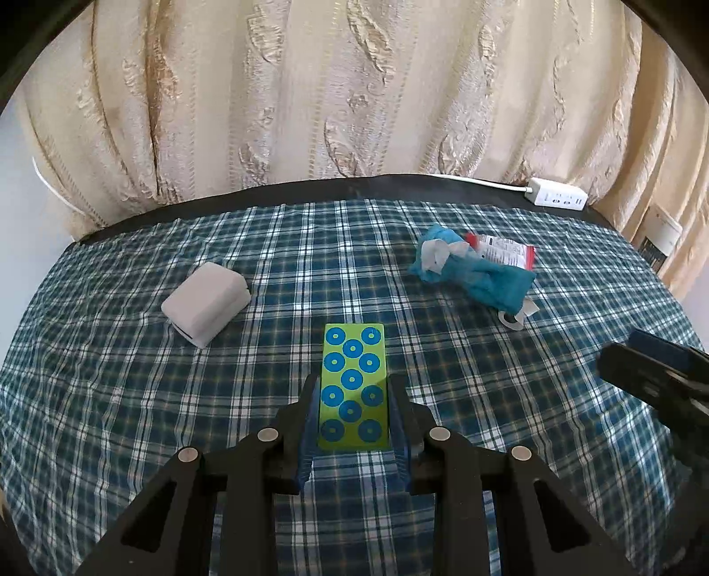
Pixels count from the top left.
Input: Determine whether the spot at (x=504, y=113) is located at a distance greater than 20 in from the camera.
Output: no
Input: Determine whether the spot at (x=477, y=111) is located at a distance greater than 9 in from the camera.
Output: yes
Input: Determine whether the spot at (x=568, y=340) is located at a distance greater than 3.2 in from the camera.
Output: yes
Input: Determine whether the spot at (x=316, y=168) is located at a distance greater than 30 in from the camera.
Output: no
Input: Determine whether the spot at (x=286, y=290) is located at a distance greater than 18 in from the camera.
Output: no
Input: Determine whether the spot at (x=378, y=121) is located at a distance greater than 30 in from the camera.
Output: no
